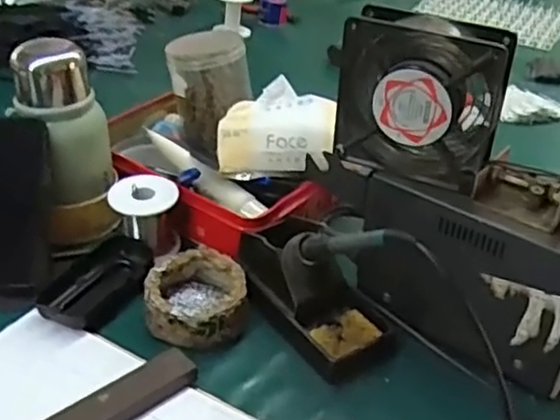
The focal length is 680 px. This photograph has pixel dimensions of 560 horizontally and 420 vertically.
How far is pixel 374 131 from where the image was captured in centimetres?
53.5

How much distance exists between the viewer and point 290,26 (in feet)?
4.038

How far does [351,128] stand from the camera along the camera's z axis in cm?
54.5

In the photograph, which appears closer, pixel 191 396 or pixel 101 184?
pixel 191 396

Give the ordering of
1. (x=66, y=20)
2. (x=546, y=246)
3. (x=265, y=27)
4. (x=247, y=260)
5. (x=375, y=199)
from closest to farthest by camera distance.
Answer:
(x=546, y=246), (x=375, y=199), (x=247, y=260), (x=66, y=20), (x=265, y=27)

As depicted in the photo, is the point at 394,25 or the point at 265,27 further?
the point at 265,27

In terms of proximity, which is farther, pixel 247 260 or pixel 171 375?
pixel 247 260

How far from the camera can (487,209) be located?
511 millimetres

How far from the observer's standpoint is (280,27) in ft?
4.004

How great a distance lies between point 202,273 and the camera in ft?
2.048

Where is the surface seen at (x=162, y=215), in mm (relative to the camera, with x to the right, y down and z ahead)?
(-110, 6, 640)

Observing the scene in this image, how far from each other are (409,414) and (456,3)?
104.6 centimetres

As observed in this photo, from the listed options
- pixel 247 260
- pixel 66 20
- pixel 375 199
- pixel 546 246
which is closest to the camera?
pixel 546 246

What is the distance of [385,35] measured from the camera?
0.504 meters

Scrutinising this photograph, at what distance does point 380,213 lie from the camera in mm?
554

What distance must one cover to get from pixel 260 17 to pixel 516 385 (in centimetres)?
85.3

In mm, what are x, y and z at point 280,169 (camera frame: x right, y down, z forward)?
(0, -39, 664)

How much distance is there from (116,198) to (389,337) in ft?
0.904

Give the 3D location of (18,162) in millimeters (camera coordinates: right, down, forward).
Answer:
(-228, -42, 601)

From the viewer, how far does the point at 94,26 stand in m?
1.023

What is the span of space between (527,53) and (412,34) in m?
0.759

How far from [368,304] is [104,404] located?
0.225 metres

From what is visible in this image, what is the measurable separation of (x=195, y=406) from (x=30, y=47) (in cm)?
34.9
